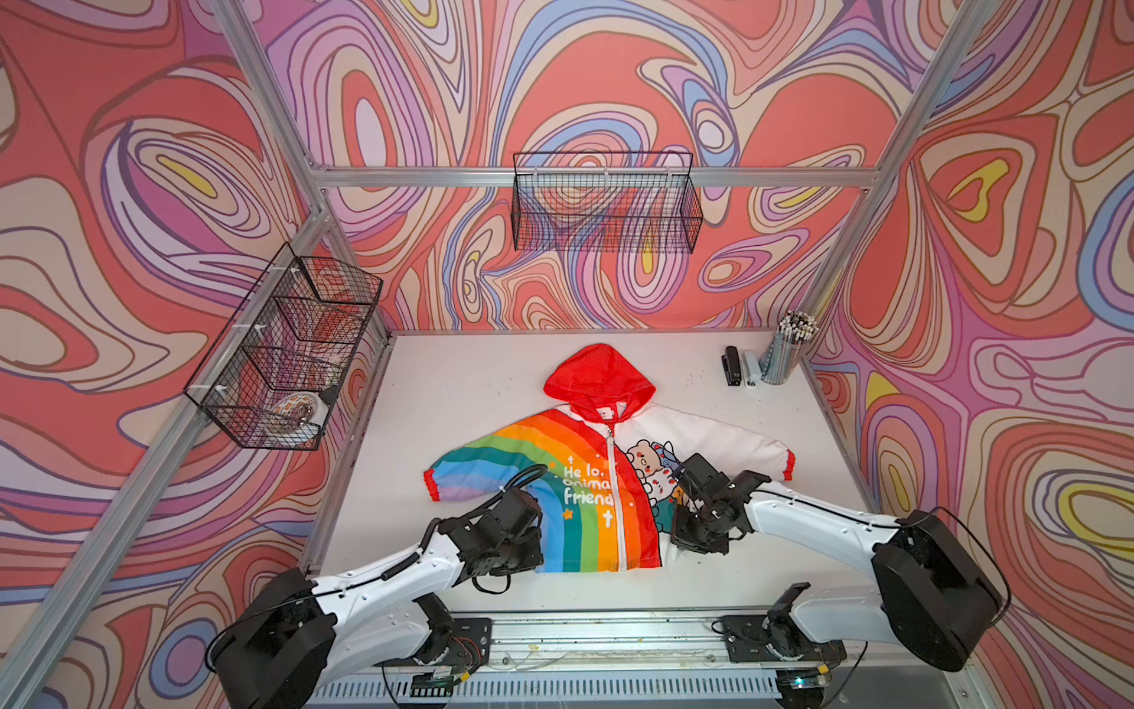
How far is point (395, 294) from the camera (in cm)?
116.7
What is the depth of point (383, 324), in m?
1.22
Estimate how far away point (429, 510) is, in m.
0.91
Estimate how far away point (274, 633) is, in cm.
45.2
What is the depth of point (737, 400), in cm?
108.6
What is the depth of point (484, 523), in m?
0.67
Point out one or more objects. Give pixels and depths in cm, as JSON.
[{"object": "metal cup of pencils", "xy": [778, 357], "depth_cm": 104.7}, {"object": "round item in left basket", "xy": [300, 413], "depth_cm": 72.0}, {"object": "black stapler", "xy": [730, 360], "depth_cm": 111.4}]
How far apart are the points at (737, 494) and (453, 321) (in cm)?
89.6
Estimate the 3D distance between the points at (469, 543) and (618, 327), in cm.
80.5
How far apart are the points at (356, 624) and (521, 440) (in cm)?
54.5
